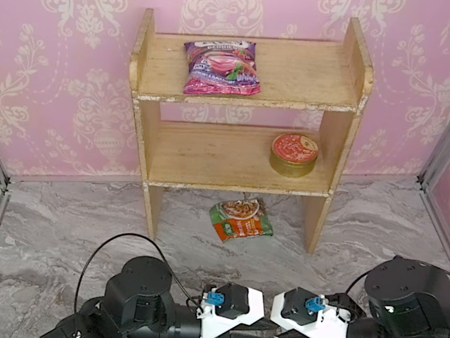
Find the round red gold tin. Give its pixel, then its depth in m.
(293, 155), 0.930 m
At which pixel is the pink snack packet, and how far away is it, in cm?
(214, 68), 76.9 cm
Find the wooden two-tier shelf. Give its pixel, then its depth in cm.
(333, 80), 79.6 cm
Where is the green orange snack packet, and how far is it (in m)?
(233, 218), 1.127 m
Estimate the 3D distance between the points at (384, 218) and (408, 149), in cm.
20.8
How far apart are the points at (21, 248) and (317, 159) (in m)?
0.729
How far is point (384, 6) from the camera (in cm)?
90.8
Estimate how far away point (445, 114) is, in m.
1.115
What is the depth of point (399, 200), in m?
1.192
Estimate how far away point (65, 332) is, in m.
0.502
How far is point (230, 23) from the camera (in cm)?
93.8
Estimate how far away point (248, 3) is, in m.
0.907
